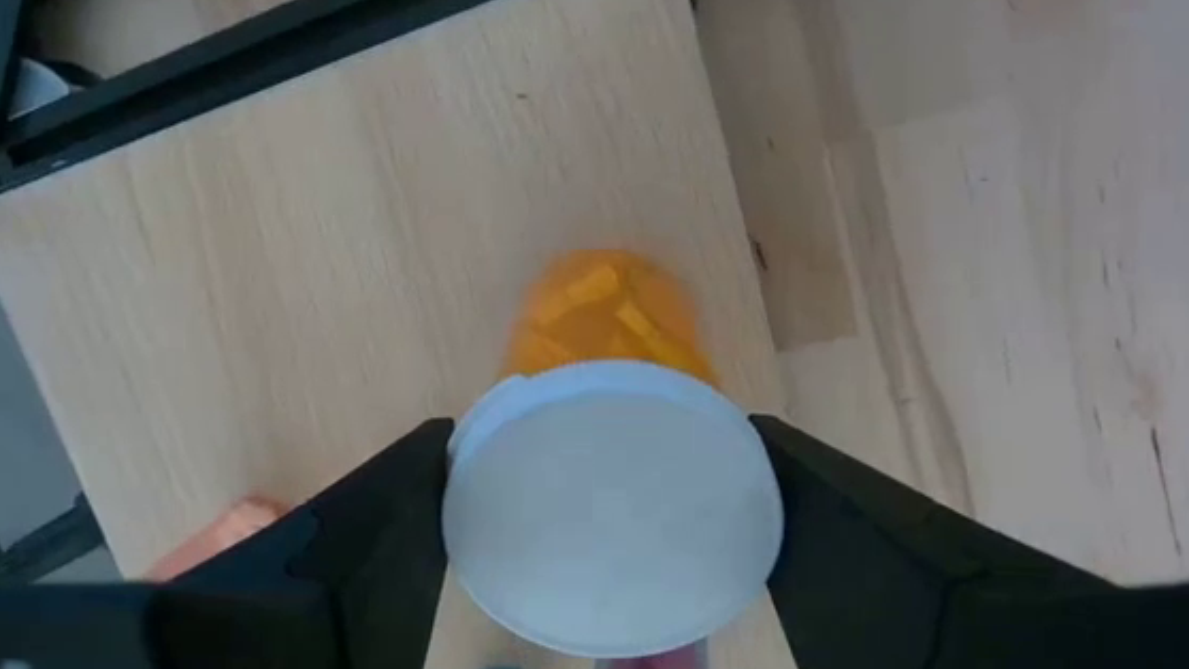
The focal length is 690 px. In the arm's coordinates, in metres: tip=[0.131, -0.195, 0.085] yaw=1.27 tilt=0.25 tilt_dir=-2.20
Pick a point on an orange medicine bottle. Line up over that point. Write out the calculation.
Orange medicine bottle: pixel (614, 476)
Spot straight below the gripper: (597, 446)
Error right in the image ≈ 0.005 m
Error up in the image ≈ 0.008 m, ignoring height (the point only appears below the landing spot because of the viewpoint)
Image right, in the arm's axes = (cos(yaw), sin(yaw)) = (cos(1.27), sin(1.27)) = (0.296, 0.955)
Image up, in the arm's axes = (-sin(yaw), cos(yaw)) = (-0.955, 0.296)
Move = error right × image right + error up × image up = 0.005 × (0.296, 0.955) + 0.008 × (-0.955, 0.296) = (-0.006, 0.007) m
Target = tip + move = (0.131, -0.195) + (-0.006, 0.007) = (0.125, -0.188) m
Length of the move = √((-0.006)² + 0.007²) = 0.009 m
Lined up before moving (within 0.02 m)? 0.009 < 0.02, so yes
